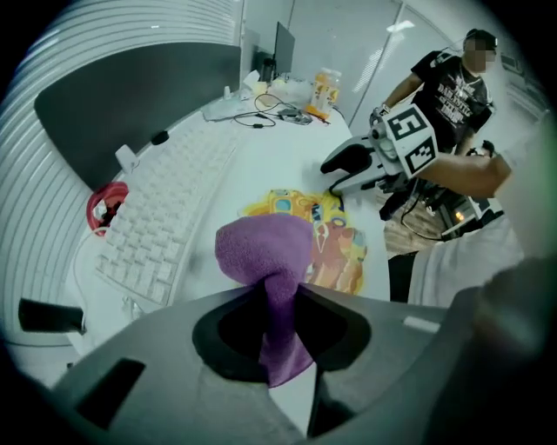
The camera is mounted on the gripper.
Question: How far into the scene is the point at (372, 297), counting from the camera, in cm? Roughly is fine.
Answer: The depth is 16cm.

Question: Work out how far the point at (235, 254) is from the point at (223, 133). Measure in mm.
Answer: Straight line: 276mm.

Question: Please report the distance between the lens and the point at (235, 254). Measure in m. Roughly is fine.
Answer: Estimated at 0.09m.

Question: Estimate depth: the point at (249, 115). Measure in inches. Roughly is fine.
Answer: 15in from the camera.

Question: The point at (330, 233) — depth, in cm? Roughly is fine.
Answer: It's 20cm away.

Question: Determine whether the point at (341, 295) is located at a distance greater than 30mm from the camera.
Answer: yes

